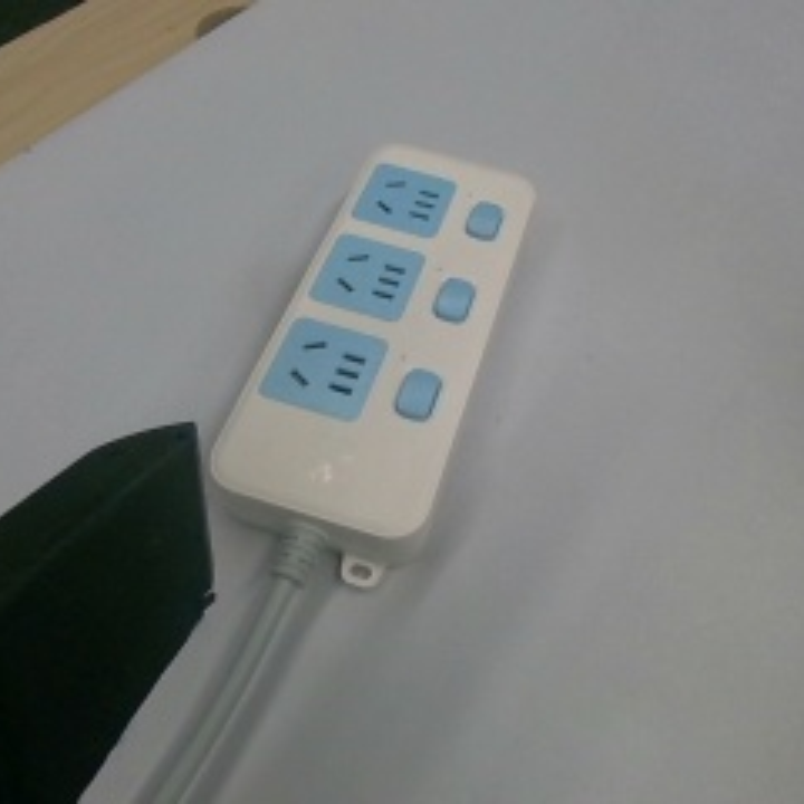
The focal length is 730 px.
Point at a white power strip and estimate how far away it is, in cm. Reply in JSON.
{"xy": [333, 443], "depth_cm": 23.2}
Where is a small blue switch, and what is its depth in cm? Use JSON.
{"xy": [423, 383], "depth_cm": 24.5}
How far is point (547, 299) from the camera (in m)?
0.307
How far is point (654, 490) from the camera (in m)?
0.266
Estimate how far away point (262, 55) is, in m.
0.371
